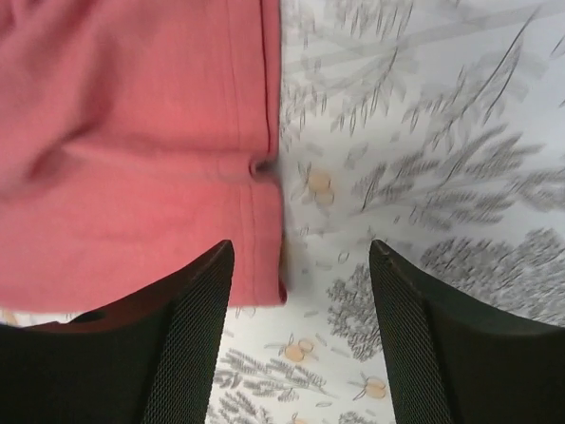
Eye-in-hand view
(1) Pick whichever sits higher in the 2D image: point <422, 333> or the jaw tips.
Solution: The jaw tips
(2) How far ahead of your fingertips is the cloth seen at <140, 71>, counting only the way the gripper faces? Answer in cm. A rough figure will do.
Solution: About 7 cm
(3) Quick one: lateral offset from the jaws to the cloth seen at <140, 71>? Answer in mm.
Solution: 75 mm to the left
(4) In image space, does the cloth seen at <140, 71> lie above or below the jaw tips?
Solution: Above
